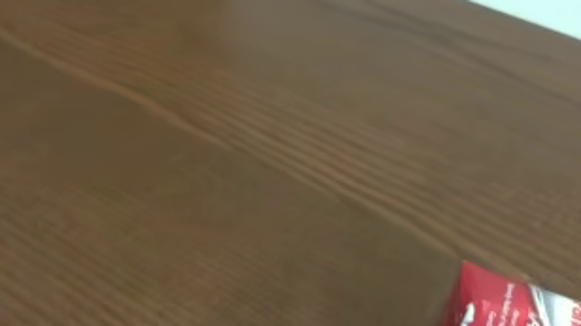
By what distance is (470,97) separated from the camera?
0.465 m

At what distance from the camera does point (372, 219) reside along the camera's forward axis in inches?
13.94

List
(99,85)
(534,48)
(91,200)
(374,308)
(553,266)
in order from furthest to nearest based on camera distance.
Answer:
(534,48) → (99,85) → (91,200) → (553,266) → (374,308)

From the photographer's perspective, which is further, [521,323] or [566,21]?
[566,21]

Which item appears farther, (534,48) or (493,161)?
(534,48)

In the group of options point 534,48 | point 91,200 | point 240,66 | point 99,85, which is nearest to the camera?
point 91,200

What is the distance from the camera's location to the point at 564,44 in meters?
0.547

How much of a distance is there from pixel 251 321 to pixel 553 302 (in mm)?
141

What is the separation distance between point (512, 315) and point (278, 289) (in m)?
0.117

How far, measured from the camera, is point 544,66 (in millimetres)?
512

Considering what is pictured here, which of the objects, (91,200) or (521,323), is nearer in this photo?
(521,323)

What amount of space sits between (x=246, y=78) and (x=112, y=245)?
0.180 meters

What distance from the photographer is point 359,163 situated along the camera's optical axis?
15.57 inches

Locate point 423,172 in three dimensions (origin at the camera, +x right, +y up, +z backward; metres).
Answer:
(0.086, -0.006, -0.389)

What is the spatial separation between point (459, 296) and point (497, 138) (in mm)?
187

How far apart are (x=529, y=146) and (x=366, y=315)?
0.644ft

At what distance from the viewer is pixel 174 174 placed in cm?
37.9

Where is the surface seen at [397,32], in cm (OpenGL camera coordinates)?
(9.6, 11.7, -54.3)

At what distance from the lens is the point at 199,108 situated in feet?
1.430

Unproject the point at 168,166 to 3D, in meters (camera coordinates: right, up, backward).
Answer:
(-0.070, -0.002, -0.385)

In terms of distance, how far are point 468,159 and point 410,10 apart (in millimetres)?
231

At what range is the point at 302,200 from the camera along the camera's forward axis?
364mm

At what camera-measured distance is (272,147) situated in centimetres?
40.5
